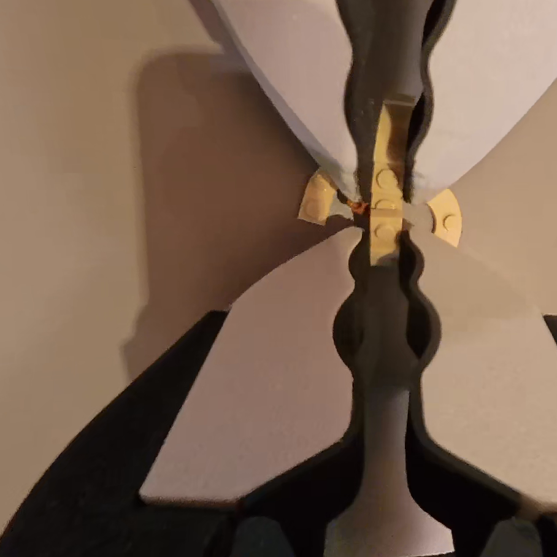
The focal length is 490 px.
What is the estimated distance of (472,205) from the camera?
0.141 metres

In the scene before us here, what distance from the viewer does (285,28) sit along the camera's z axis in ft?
0.285

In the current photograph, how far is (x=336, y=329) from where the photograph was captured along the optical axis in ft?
0.301

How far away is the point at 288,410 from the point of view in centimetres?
7.7

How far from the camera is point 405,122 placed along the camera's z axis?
0.379 feet

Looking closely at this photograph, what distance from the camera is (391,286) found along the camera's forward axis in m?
0.146

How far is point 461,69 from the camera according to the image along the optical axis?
0.081 metres
